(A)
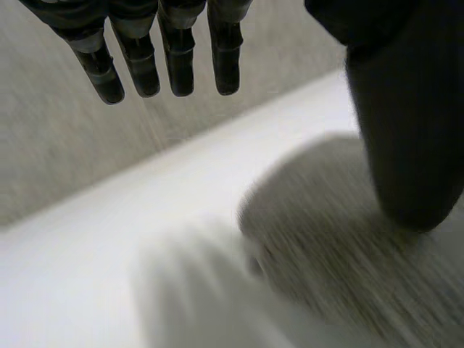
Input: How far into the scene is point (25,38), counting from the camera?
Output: 526 mm
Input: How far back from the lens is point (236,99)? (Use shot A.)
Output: 756 mm
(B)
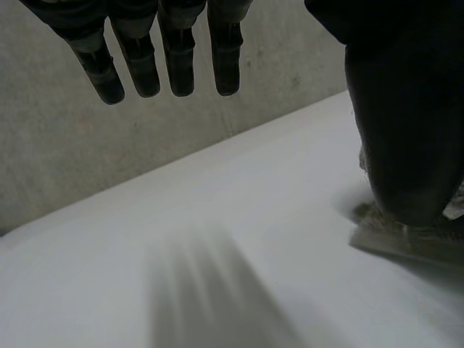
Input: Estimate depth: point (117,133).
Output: 641 mm
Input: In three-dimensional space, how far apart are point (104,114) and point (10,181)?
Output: 235 mm
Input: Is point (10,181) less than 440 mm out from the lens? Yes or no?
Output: No
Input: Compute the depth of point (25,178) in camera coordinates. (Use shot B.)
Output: 594 mm
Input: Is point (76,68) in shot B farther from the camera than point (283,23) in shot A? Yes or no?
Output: No
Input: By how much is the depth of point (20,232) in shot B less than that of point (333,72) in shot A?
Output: 333 mm
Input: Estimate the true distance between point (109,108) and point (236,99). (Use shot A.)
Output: 317 mm
